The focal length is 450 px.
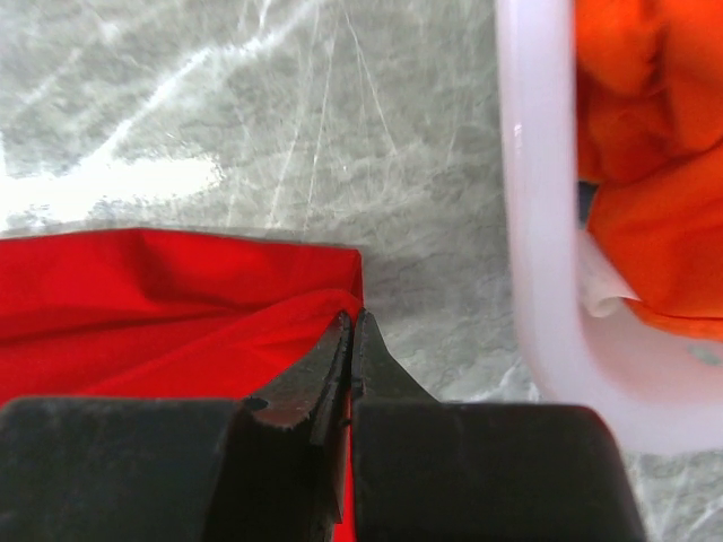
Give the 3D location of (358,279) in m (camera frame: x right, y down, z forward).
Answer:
(-0.005, 0.004, 0.190)

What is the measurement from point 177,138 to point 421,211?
0.335 feet

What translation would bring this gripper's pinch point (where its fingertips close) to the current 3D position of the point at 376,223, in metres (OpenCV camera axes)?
(0.008, -0.038, 0.038)

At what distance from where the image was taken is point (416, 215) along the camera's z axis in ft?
0.618

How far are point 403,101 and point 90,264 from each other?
14.2 cm

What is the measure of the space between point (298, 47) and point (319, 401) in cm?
14.4

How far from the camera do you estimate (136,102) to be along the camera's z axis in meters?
0.169

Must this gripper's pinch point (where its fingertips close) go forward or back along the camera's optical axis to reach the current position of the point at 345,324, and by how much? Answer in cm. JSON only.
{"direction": "back", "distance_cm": 1.8}

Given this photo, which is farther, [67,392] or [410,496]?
[67,392]

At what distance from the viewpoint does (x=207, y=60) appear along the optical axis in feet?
0.553

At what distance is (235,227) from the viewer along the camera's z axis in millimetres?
182

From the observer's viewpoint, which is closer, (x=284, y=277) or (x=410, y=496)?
(x=410, y=496)

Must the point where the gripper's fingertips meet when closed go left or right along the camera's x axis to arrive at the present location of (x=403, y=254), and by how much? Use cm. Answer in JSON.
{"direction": "right", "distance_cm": 2.0}

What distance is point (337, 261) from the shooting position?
0.187 meters

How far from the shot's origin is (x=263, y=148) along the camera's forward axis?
177 millimetres

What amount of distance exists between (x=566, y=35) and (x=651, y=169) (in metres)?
0.055

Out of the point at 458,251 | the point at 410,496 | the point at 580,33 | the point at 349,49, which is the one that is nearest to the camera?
the point at 410,496

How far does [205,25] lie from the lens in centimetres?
16.6

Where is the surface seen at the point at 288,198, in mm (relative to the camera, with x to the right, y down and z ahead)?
(-34, -29, 182)

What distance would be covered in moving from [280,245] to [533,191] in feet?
0.398

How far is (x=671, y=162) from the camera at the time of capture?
108 millimetres

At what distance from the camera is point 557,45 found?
0.255 feet

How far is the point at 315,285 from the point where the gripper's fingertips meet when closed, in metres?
0.045

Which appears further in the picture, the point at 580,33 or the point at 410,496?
the point at 580,33

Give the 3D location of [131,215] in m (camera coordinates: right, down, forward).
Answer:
(-0.096, -0.022, 0.177)

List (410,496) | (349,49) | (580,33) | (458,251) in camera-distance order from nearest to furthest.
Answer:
(410,496)
(580,33)
(349,49)
(458,251)

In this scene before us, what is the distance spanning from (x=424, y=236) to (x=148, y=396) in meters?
0.139
